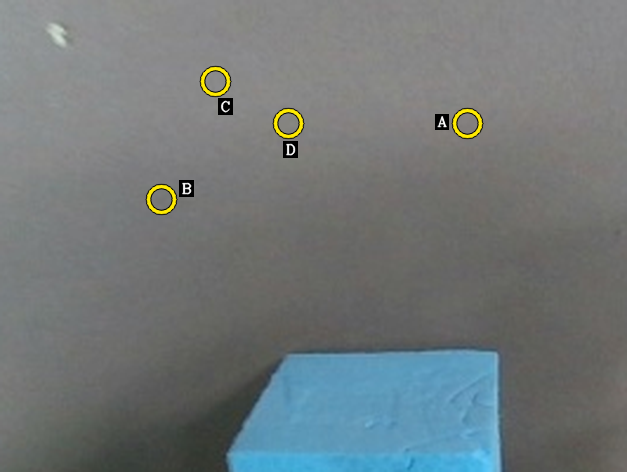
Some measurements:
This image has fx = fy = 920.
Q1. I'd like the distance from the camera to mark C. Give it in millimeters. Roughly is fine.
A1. Approx. 240 millimetres.

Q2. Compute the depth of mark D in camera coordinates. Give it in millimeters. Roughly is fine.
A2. Approx. 238 millimetres.

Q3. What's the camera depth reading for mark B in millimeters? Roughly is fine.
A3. Approx. 251 millimetres.

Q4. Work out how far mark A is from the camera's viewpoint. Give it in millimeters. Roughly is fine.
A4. Approx. 229 millimetres.

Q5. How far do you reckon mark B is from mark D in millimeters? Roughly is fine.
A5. Approx. 41 millimetres.

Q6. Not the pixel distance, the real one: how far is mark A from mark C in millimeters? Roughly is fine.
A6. Approx. 65 millimetres.

